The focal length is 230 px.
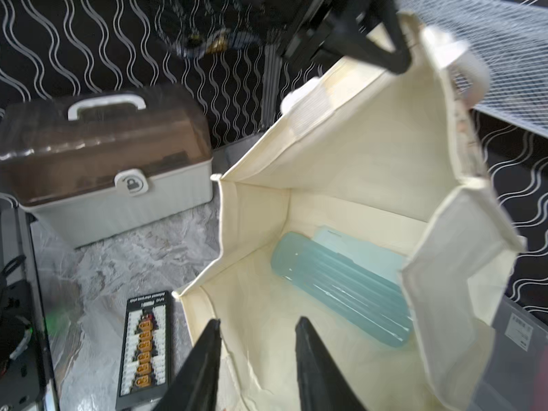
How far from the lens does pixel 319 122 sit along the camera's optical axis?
0.667 feet

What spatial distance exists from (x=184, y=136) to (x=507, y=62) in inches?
19.68

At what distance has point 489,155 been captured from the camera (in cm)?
46.6

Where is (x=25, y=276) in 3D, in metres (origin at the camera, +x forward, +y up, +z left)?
(0.397, -0.122, 0.459)

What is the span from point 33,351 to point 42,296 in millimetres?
90

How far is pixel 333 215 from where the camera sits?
358mm

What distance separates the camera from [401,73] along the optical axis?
0.601ft

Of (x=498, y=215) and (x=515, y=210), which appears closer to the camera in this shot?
(x=498, y=215)

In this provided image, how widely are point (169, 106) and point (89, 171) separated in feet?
0.59

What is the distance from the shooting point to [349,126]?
0.23 meters

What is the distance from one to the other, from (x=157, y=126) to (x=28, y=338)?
36.8 cm

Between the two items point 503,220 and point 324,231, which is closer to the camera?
point 503,220

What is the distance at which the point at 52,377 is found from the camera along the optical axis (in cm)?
31.8

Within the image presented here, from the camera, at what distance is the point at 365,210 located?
0.34m

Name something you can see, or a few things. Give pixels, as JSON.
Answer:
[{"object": "bag", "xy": [351, 170]}, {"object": "pencil case", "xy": [343, 288]}]

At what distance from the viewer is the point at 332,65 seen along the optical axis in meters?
0.20

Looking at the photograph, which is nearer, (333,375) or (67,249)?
(333,375)

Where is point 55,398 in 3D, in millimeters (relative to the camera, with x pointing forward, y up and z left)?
(306, -251, 305)
